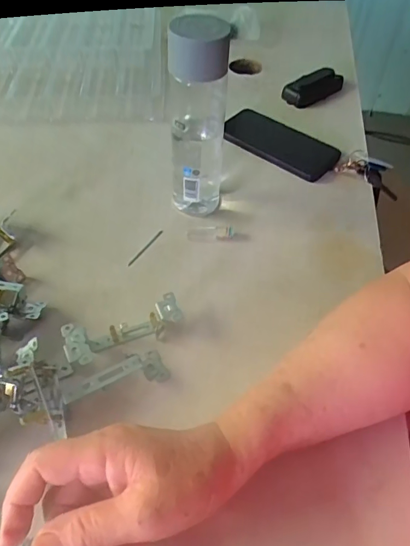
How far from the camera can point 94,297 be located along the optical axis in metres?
0.435

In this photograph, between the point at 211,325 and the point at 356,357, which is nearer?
the point at 356,357

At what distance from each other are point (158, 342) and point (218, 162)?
23.5 centimetres

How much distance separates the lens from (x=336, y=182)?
555 mm

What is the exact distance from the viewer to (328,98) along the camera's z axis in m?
0.694

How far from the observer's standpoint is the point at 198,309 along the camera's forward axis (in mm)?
427

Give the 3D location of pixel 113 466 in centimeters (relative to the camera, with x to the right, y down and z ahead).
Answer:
(-5.5, 11.7, 25.9)

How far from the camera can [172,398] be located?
0.367 m

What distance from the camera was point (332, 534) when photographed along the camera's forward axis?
30.8 cm

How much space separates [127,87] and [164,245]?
288mm

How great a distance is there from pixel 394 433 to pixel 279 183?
12.87 inches

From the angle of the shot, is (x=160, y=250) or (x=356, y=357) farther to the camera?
(x=160, y=250)

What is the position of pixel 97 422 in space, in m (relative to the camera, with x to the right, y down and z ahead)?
(-0.090, 0.126, 0.359)

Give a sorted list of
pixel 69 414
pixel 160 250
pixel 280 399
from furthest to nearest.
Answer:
pixel 160 250 → pixel 69 414 → pixel 280 399

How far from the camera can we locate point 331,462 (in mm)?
334

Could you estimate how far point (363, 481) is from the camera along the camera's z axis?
0.329 metres

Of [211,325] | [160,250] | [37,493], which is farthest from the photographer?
[160,250]

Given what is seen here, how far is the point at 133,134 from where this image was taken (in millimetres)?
625

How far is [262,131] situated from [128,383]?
44.0 centimetres

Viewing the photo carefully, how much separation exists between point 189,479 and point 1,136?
532mm

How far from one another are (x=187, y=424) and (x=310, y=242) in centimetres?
24.9

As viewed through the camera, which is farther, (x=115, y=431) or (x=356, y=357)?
(x=356, y=357)

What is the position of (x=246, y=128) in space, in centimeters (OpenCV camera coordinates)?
(6.4, -22.4, 66.2)
